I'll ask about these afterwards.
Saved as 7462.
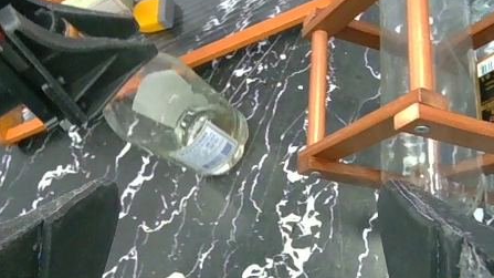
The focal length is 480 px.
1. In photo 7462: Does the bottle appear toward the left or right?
Left.
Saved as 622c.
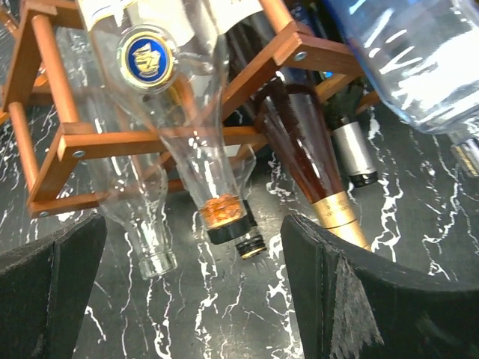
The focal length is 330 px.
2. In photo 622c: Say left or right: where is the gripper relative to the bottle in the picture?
Left.
